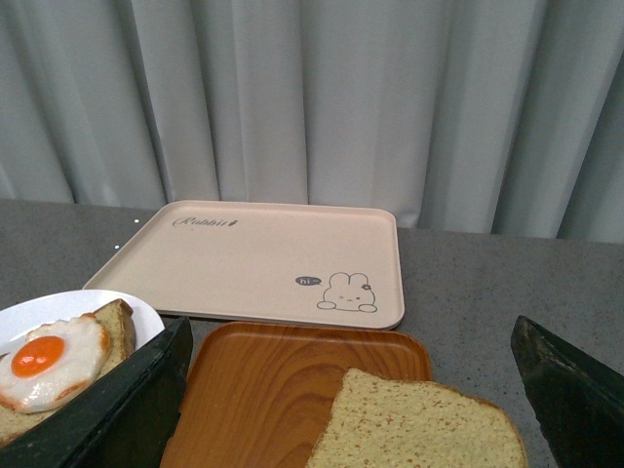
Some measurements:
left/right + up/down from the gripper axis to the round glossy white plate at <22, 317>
12.2 inches to the left; 8.0 inches down
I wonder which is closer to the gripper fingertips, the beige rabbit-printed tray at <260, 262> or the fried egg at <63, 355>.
The fried egg
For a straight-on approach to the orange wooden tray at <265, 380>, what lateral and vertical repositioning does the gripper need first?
2.0 inches to the left; 8.8 inches down
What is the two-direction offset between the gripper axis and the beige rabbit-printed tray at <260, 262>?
3.1 inches to the left; 8.5 inches down
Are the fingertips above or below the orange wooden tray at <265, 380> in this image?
Above
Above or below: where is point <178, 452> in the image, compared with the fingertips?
Below
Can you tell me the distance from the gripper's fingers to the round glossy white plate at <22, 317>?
Roughly 17.1 inches
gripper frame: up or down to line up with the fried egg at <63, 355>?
Down
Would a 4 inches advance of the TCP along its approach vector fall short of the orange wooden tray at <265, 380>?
Yep
